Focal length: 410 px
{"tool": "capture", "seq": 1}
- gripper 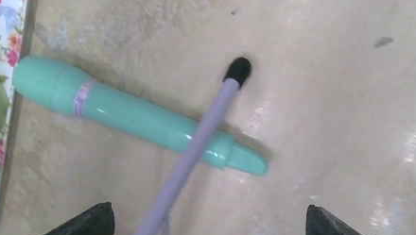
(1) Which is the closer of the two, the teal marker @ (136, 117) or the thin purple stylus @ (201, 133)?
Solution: The thin purple stylus.
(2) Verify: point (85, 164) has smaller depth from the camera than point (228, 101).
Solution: No.
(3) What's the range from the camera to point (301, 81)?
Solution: ~34.8 cm.
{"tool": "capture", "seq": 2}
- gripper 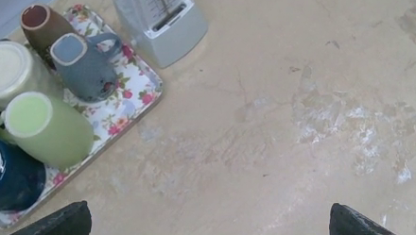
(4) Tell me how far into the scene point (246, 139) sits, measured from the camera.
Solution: ~54.7 cm.
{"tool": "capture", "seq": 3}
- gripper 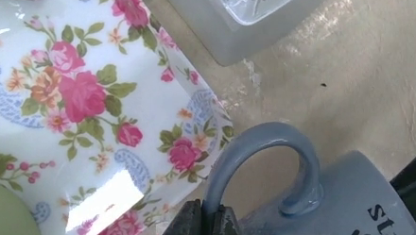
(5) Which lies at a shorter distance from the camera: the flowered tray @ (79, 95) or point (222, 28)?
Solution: Point (222, 28).
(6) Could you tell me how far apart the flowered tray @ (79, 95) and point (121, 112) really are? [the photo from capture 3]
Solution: ~2.3 cm.
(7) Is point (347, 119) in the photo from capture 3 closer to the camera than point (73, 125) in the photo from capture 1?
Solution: Yes.
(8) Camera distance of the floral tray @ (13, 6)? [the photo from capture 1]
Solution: ~39.3 cm.
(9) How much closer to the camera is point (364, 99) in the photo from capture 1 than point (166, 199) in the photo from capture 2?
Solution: 19.1 cm.
